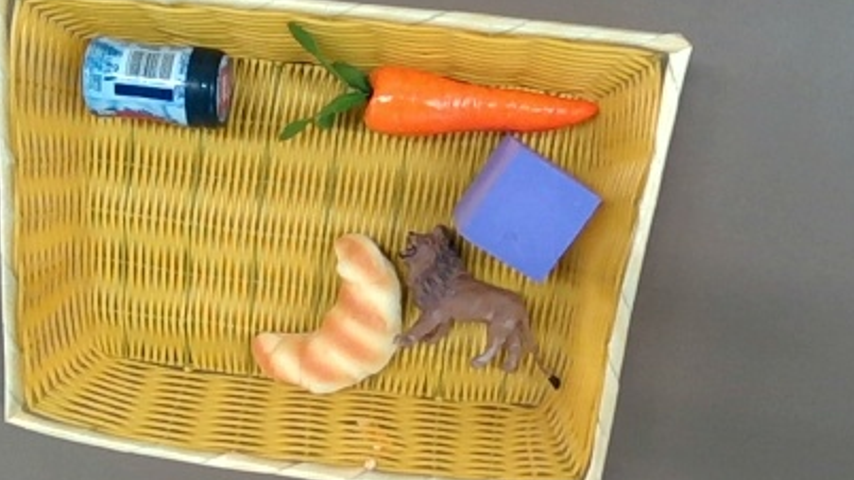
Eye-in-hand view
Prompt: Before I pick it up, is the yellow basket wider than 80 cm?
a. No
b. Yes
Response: a

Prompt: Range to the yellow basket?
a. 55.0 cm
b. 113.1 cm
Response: a

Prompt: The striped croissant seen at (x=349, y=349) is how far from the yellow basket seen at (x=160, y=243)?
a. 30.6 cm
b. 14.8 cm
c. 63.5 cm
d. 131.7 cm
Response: b

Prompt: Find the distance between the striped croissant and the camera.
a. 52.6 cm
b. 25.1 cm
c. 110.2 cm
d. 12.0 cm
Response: a

